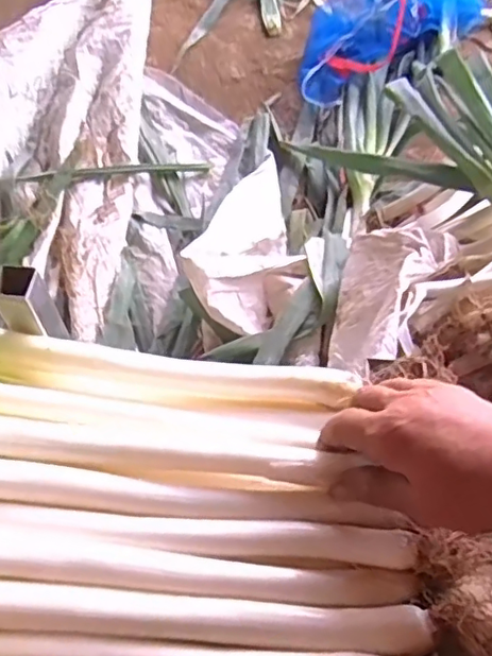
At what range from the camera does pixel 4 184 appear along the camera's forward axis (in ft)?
3.233

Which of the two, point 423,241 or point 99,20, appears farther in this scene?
point 99,20

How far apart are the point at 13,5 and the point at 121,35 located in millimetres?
300

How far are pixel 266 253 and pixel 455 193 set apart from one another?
26.7 centimetres

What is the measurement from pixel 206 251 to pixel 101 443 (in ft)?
1.460

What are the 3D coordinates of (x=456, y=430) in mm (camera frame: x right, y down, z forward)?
(103, 50, 304)

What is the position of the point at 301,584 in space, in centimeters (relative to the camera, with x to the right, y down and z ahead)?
(3.1, 14.2, 34.2)

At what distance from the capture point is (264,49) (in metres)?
1.185

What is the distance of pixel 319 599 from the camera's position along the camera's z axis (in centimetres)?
33.8

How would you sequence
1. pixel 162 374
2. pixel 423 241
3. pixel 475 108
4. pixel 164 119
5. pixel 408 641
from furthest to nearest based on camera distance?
pixel 164 119, pixel 475 108, pixel 423 241, pixel 162 374, pixel 408 641

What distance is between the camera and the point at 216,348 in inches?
30.71

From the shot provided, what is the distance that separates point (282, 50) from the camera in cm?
118.2

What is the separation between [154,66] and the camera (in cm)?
115.5

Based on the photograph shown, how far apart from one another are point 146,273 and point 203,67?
18.89 inches

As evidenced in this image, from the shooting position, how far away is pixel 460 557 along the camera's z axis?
0.341m

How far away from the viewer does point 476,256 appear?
760 millimetres

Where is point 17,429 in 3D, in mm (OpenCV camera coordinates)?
(-139, 62, 380)

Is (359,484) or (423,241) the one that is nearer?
(359,484)

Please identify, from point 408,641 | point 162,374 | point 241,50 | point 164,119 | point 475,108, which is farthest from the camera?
point 241,50

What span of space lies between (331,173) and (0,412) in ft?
2.378

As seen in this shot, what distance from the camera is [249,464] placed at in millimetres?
367

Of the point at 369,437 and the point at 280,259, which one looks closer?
the point at 369,437

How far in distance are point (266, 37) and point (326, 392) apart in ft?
3.266
